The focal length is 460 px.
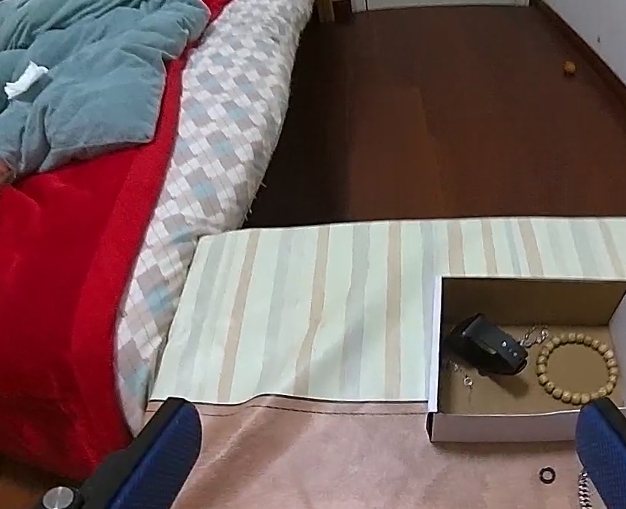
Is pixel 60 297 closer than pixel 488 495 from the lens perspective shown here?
No

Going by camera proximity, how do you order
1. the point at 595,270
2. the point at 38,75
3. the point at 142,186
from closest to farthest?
1. the point at 595,270
2. the point at 142,186
3. the point at 38,75

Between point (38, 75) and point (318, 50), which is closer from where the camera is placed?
point (38, 75)

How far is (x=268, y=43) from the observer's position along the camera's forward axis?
901 millimetres

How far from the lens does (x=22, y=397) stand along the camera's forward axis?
0.454 meters

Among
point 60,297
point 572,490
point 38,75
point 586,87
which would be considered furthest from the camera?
point 586,87

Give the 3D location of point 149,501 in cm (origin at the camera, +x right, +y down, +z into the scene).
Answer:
(-3.6, 5.1, 8.3)

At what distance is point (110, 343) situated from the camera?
0.423 meters

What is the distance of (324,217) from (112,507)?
1.118 m

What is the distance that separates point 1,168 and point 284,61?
585 millimetres

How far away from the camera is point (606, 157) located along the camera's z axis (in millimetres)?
1157

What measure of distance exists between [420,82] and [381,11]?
82.5 centimetres

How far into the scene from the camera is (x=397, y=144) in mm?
1333

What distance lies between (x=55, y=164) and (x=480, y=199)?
0.974 metres

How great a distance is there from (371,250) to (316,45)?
1703 mm

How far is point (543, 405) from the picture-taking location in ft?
1.120

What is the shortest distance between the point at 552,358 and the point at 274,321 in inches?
10.55

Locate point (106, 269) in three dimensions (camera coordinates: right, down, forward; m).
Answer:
(-0.227, 0.015, 0.466)

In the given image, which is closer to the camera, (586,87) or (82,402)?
(82,402)

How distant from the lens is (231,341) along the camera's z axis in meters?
0.448

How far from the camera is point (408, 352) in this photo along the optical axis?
40.3cm

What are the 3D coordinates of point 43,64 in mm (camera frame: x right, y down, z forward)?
(-568, -384, 768)

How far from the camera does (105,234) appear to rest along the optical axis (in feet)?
1.643
